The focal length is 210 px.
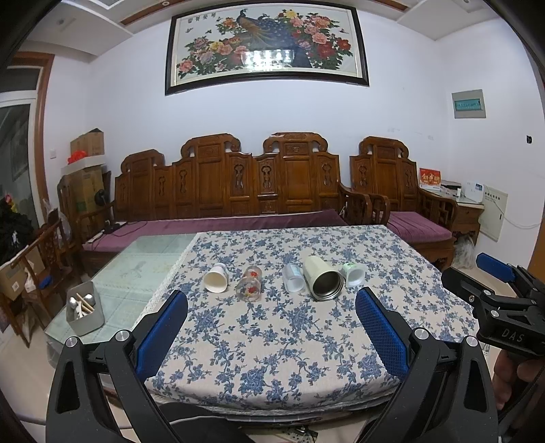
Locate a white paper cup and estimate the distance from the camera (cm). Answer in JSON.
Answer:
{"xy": [215, 279], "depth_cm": 57.7}

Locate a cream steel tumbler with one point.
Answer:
(322, 278)

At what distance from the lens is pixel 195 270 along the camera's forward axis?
0.696 meters

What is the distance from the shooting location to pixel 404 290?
0.529 m

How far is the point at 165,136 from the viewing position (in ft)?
5.111

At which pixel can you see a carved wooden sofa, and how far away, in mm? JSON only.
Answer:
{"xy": [238, 191], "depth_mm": 1644}

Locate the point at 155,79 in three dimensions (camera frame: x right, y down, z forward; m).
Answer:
(-1.098, -1.428, 1.349)

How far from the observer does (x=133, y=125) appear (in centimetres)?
150.2

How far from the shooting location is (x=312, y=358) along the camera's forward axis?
0.366 meters

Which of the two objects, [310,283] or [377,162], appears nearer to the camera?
[310,283]

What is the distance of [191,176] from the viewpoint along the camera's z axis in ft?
5.348

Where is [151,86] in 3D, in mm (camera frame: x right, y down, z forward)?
(-1131, -1365, 1372)

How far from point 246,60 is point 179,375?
2006mm

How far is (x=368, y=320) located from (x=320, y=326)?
40.1 cm

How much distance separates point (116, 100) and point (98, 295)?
2.056 m

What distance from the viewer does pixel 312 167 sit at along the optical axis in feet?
5.278

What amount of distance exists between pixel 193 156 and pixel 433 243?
1.945m

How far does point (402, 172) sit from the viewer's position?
62.09 inches

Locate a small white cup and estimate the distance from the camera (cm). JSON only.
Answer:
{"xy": [354, 273], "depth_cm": 57.5}

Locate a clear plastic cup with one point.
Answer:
(293,278)

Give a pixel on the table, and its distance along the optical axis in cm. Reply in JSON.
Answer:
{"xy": [143, 262], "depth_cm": 75.6}

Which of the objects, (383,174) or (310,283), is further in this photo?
(383,174)

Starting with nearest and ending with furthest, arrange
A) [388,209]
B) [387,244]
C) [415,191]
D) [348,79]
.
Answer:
[387,244]
[388,209]
[348,79]
[415,191]
